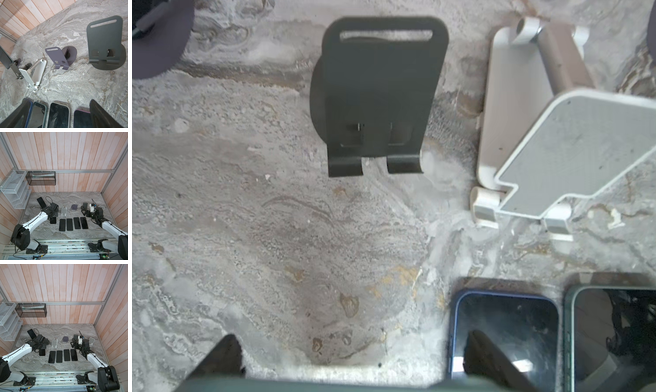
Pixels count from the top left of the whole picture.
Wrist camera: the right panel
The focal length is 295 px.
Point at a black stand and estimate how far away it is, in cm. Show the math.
Pixel: (376, 91)
Endpoints: (379, 16), (379, 157)
Size in pixels = 157 - 16 = 141 px
Actual size ~ 7.4 cm
Depth = focal length * actual size / size in pixels = 295 * 7.4 / 141 = 15.5 cm
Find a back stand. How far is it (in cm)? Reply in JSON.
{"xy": [145, 51], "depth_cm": 21.3}
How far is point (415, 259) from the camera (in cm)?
20.9
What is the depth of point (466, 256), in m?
0.21
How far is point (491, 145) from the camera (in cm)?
20.6
